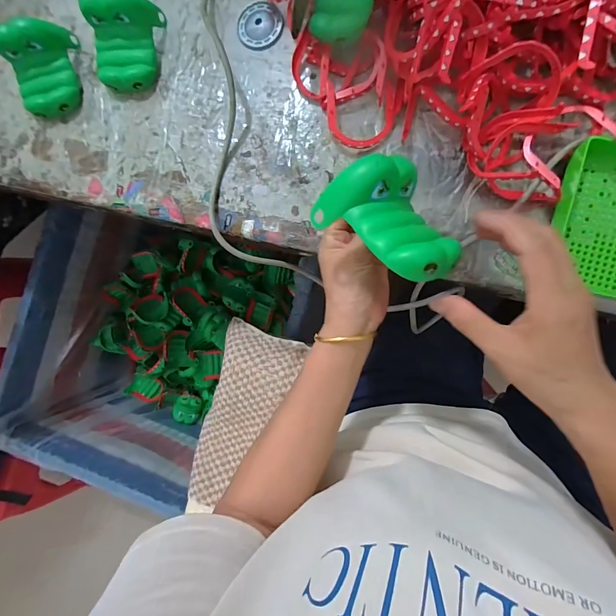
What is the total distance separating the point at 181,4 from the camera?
406 mm

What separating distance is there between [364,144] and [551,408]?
31.1 cm

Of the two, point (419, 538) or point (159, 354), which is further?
point (159, 354)

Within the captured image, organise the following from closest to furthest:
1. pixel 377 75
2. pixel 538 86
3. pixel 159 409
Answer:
1. pixel 538 86
2. pixel 377 75
3. pixel 159 409

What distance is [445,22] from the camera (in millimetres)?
288

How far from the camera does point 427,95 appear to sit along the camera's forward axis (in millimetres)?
340

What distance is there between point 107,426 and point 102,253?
1.478ft

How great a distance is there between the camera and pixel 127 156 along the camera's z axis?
421 millimetres

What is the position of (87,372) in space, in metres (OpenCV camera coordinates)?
(-0.603, 0.172, 0.957)

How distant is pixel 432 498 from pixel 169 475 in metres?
0.724

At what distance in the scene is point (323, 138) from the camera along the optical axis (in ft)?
1.262

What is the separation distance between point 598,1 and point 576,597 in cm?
43.3

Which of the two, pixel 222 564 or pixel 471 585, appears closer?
pixel 471 585

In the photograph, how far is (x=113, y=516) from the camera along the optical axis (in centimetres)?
126.3

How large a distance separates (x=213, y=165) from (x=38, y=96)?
0.228 m

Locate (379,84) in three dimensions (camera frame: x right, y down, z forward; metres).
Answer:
(0.080, -0.247, 0.354)

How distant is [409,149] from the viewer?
367mm

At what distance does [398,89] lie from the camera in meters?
0.353

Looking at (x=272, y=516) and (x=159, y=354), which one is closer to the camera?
(x=272, y=516)

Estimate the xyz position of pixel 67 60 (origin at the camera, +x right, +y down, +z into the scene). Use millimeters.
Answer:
(-294, -305, 411)

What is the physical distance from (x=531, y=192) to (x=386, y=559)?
1.139 ft

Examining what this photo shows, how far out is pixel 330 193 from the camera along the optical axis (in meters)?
0.242

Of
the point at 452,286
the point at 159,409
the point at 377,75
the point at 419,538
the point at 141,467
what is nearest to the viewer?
the point at 419,538
